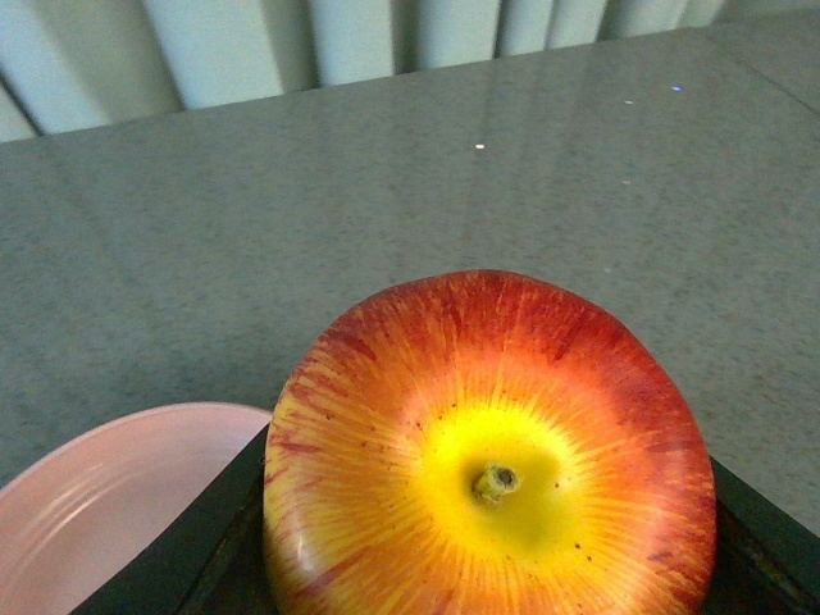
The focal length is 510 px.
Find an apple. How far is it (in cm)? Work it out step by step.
Pixel: (482, 451)
Endpoints: (267, 442), (702, 442)
Span in pixels = 702 - 267 = 435 px
True span ≈ 6.2 cm
Depth = focal length · true span / span in pixels = 510 · 6.2 / 435 = 7.3 cm
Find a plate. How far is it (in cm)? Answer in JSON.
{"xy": [95, 500], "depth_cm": 24.1}
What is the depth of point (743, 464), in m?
0.28
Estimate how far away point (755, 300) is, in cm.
34.7
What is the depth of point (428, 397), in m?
0.07
